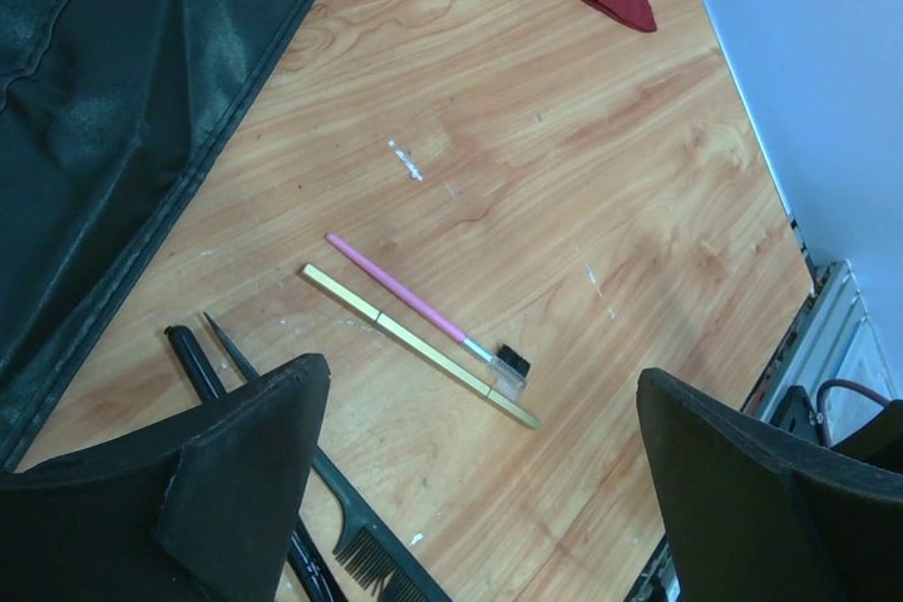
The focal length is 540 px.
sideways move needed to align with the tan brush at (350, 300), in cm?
6.1 cm left.

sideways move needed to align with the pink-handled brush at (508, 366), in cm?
1.3 cm right.

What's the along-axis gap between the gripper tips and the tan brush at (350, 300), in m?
0.077 m.

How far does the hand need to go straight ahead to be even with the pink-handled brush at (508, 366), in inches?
3.3 in.

